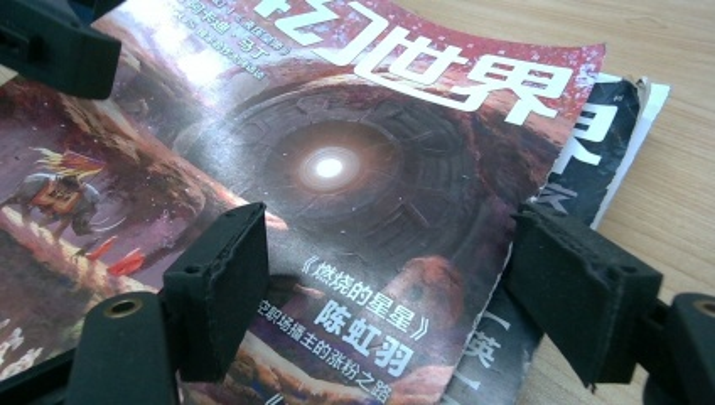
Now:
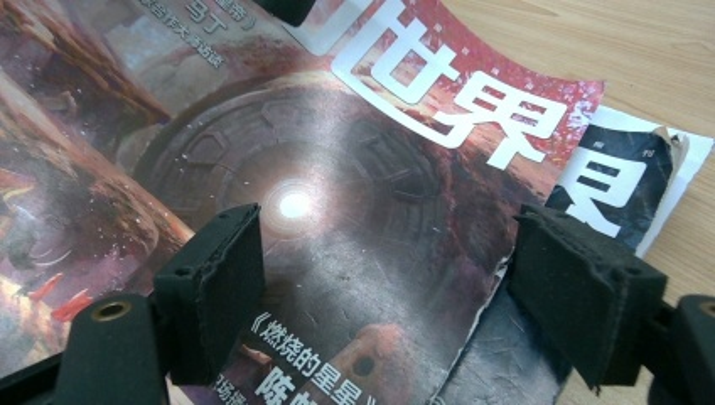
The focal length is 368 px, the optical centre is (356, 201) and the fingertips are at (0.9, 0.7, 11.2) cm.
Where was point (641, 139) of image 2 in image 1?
[611, 87]
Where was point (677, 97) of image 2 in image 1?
[634, 62]
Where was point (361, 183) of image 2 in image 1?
[390, 145]
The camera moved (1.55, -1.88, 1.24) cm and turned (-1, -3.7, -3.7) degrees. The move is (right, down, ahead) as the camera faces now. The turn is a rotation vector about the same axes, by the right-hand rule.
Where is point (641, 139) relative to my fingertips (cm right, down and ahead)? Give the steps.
Match in image 1: (611, 87)
Lens distortion: small
Corrected for the turn = (611, 87) rotated by (1, 3.7, 3.7) degrees = (657, 92)
Parallax in y = 92 - 139 = -47 px
Pixels from centre = 92 - 201 = -109 px
Depth = (focal length * move down - pixels from centre * move ahead) / parallax = (368 * (-1.88) - (-109) * 1.24) / (-47) = (-691.84 - (-135.16)) / (-47) = -556.68 / (-47) = 11.8 cm
Right of the camera = (x - centre x) * depth / focal length = (641 - 356) * 11.8 / 368 = 9.1 cm
Down from the camera = (y - centre y) * depth / focal length = (139 - 201) * 11.8 / 368 = -2.0 cm
From the fingertips = (right, down, depth) - fingertips = (9.1, -2.0, 11.8) - (0.9, 0.7, 11.2) = (8.2, -2.7, 0.6) cm
Between the fingers? no
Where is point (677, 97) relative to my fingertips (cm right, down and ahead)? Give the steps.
Match in image 1: (634, 62)
Lens distortion: small
Corrected for the turn = (634, 62) rotated by (1, 3.7, 3.7) degrees = (685, 67)
Parallax in y = 67 - 97 = -30 px
Pixels from centre = 67 - 201 = -134 px
Depth = (focal length * move down - pixels from centre * move ahead) / parallax = (368 * (-1.88) - (-134) * 1.24) / (-30) = (-691.84 - (-166.16)) / (-30) = -525.68 / (-30) = 17.5 cm
Right of the camera = (x - centre x) * depth / focal length = (677 - 356) * 17.5 / 368 = 15.3 cm
Down from the camera = (y - centre y) * depth / focal length = (97 - 201) * 17.5 / 368 = -4.9 cm
From the fingertips = (right, down, depth) - fingertips = (15.3, -4.9, 17.5) - (0.9, 0.7, 11.2) = (14.4, -5.6, 6.3) cm
Between the fingers? no
